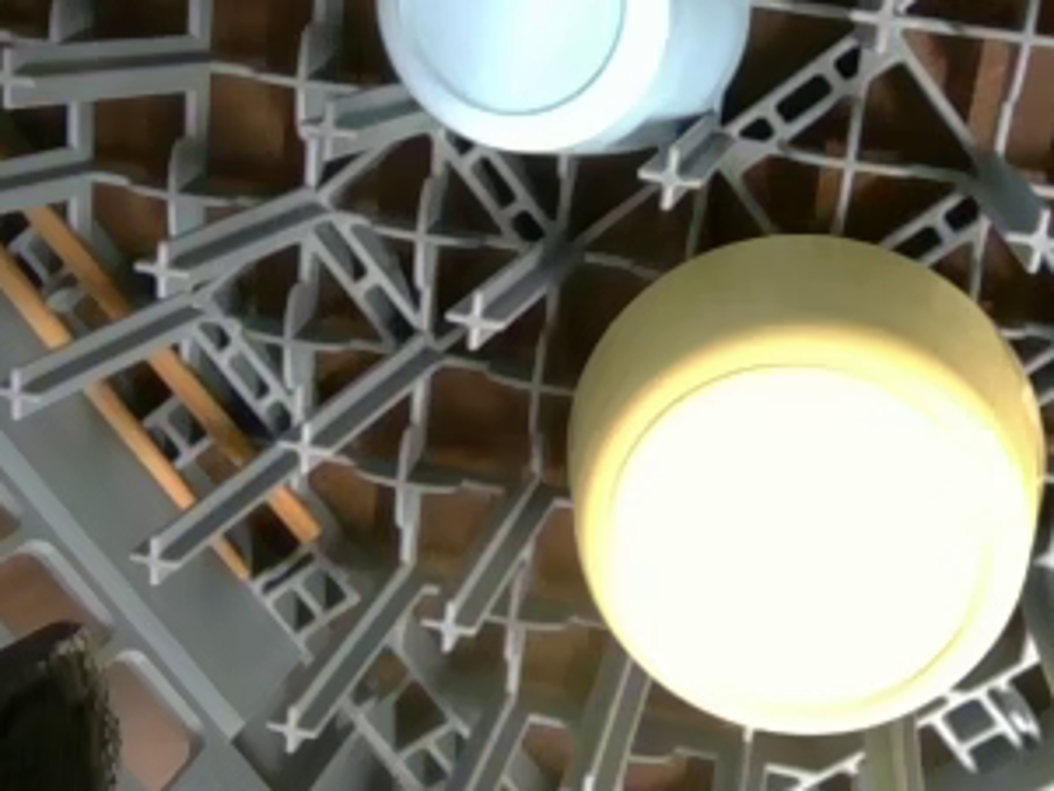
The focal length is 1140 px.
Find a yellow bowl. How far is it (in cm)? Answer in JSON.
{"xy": [810, 449], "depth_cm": 23.9}
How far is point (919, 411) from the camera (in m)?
0.23
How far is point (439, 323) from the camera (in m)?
0.33
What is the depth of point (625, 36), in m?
0.21
